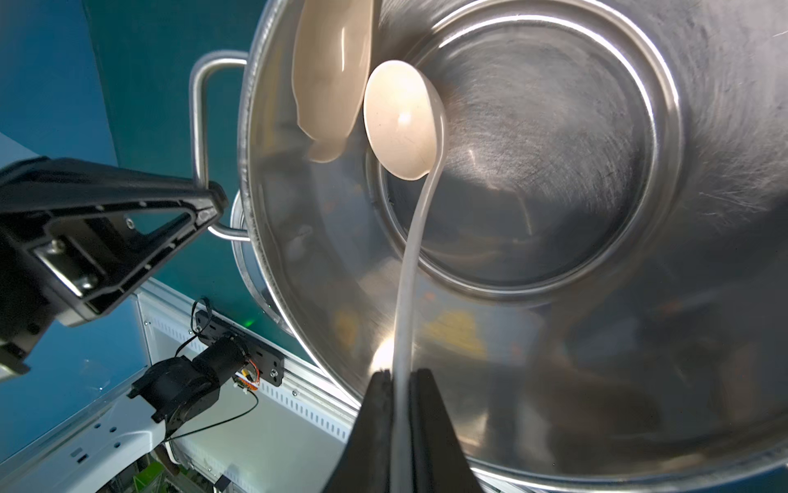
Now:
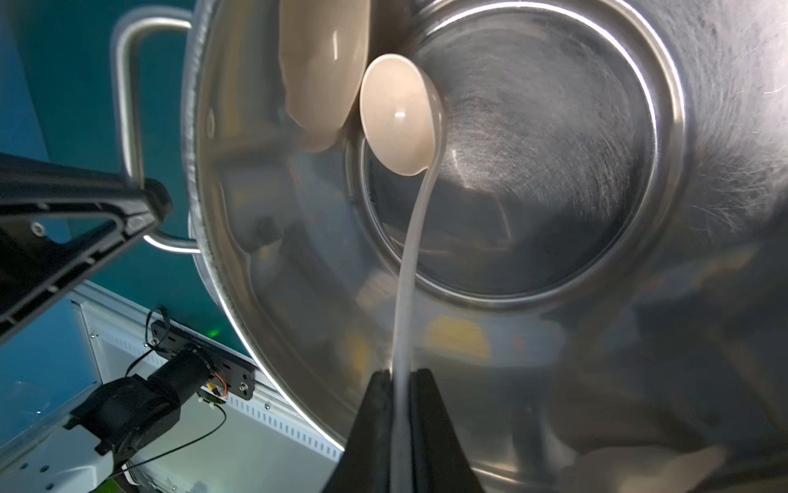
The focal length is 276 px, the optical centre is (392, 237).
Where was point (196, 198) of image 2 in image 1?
[247, 194]
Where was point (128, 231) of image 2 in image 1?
[198, 222]
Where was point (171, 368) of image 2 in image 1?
[212, 352]
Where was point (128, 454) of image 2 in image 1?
[177, 424]
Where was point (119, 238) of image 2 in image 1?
[192, 228]
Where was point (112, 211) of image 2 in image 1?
[187, 207]
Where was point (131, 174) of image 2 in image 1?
[200, 178]
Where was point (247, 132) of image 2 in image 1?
[287, 140]
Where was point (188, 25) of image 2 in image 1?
[245, 61]
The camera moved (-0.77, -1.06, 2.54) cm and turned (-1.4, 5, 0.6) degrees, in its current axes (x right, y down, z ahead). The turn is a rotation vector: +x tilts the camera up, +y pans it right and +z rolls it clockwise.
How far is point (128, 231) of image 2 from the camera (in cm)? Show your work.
In image 1: (198, 222)
Lens distortion: small
With the camera's turn undone = (198, 222) rotated by (1.4, -5, -0.6) degrees = (159, 216)
Parallax in x = 159 - 128 = 31 px
Pixels from centre = 159 - 392 = -233 px
Depth = (focal length · move right - pixels from centre · move ahead) / parallax = (276 · (-0.77) - (-233) · 2.54) / 31 = (-212.52 - (-591.82)) / 31 = 379.3 / 31 = 12.2 cm
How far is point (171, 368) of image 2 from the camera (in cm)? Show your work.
In image 1: (212, 352)
Lens distortion: small, but non-square pixels can throw off triangulation
Depth by eye ≈ 41.5 cm
